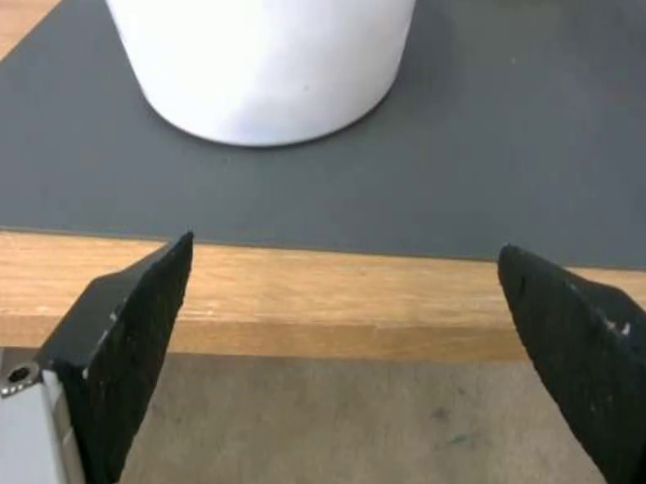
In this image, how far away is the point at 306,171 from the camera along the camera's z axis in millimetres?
237

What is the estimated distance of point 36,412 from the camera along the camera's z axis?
0.214 feet

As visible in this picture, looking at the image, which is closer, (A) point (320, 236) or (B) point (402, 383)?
(A) point (320, 236)

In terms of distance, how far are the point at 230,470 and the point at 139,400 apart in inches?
34.68

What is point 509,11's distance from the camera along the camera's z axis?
376 mm

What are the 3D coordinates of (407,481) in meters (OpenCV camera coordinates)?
(0.187, 0.399, 0.867)

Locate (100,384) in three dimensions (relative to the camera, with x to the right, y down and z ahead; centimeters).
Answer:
(-4.4, 2.1, 7.6)

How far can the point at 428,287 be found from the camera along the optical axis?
193 millimetres

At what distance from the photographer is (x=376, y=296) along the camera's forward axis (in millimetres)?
188

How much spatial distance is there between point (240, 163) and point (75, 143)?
0.108 meters

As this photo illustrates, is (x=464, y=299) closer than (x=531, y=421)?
Yes

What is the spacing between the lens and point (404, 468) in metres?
0.883

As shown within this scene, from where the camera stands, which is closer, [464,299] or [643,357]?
[643,357]

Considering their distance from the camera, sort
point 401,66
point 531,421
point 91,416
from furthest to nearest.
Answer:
point 531,421
point 401,66
point 91,416

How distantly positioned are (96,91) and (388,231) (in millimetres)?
221

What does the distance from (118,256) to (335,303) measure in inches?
4.34

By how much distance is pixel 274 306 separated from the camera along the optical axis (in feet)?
0.601

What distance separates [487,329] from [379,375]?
86.7 cm

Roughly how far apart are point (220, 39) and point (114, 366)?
149 millimetres

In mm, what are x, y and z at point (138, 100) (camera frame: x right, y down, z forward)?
(-129, -74, 274)

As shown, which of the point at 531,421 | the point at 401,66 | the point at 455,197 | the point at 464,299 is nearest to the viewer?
the point at 464,299

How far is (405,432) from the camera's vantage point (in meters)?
0.932

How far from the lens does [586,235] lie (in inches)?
8.58
